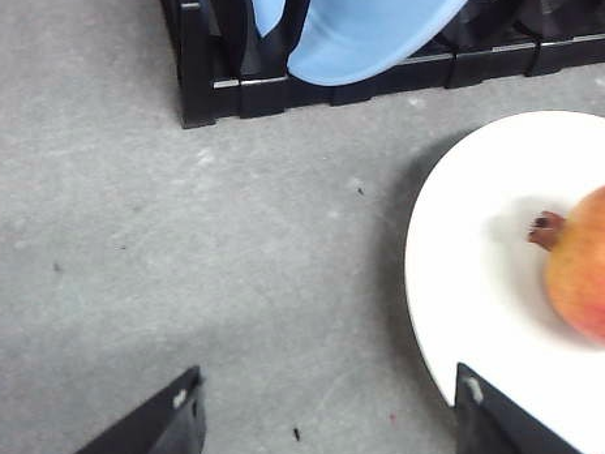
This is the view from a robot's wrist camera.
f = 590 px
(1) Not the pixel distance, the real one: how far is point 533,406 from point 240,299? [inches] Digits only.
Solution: 5.7
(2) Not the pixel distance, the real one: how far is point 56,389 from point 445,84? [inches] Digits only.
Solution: 10.1
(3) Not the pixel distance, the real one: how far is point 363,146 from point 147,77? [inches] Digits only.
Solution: 4.7
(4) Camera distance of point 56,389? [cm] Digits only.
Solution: 24.3
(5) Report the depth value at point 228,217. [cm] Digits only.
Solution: 28.9
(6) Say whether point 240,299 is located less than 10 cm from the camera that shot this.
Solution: nope
